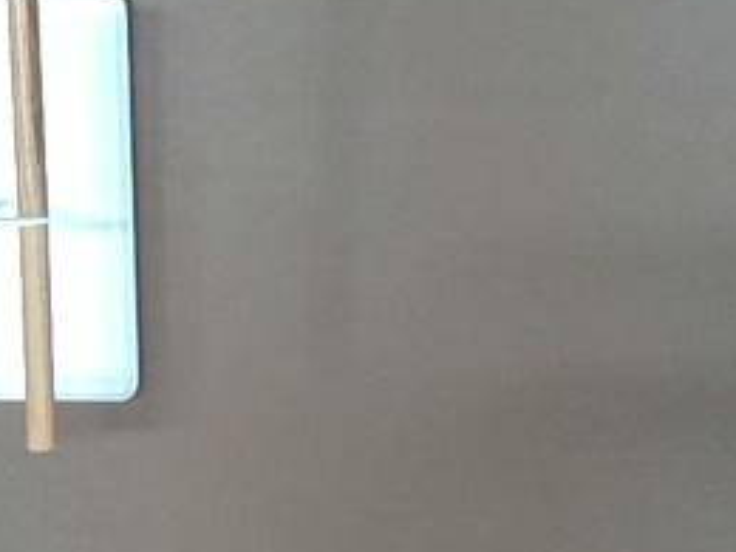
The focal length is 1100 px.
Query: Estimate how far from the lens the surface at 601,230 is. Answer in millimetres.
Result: about 651 millimeters
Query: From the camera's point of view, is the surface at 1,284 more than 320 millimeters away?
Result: yes
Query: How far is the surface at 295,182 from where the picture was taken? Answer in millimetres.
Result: about 645 millimeters
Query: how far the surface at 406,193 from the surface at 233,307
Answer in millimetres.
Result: about 123 millimeters
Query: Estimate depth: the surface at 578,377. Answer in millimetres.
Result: about 663 millimeters
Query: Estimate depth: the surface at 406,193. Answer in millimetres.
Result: about 647 millimeters
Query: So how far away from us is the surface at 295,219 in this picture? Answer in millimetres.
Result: about 648 millimeters
